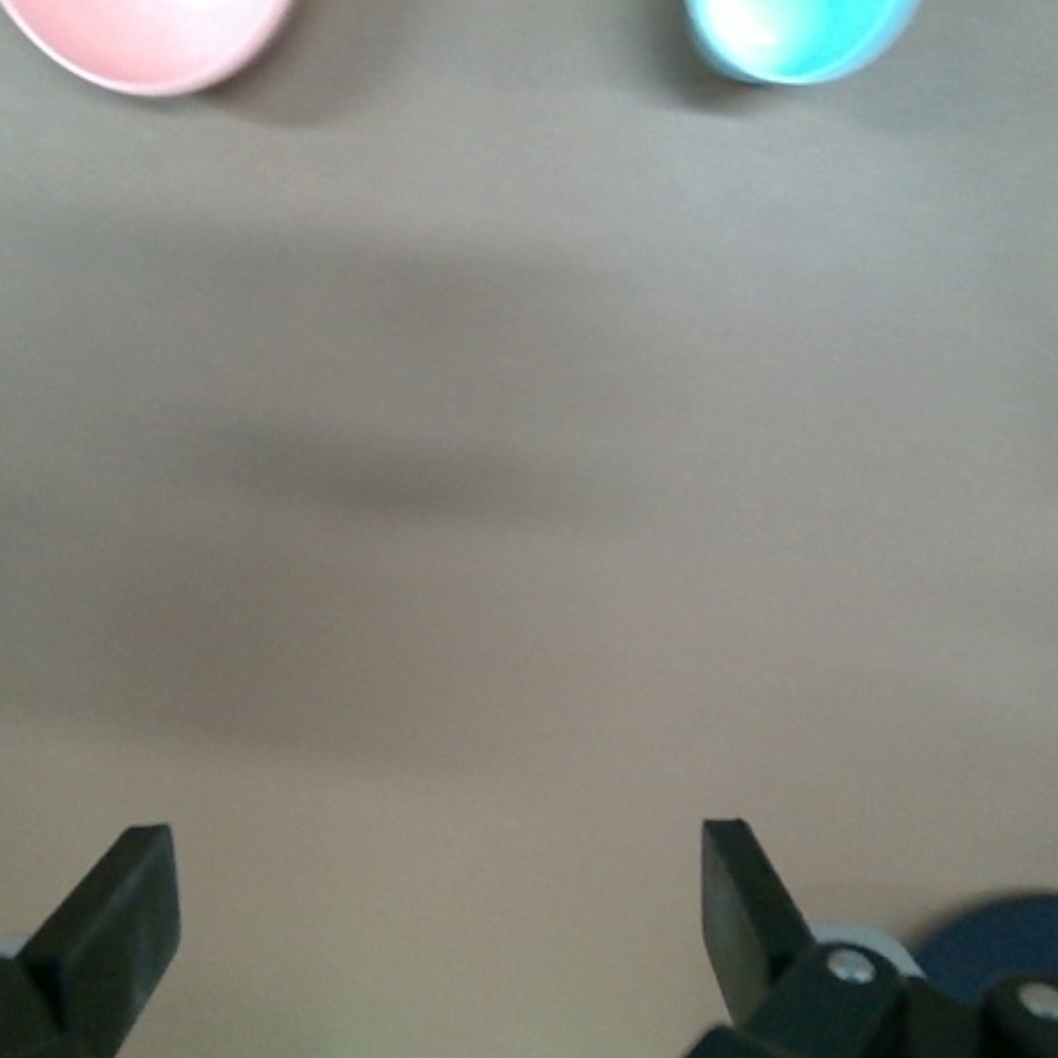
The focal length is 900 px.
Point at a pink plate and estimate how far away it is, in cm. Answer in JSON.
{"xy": [144, 21], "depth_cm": 39.6}
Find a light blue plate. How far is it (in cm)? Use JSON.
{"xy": [800, 19], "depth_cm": 36.9}
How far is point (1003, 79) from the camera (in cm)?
37.8
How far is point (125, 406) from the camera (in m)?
0.463
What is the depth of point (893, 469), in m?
0.434
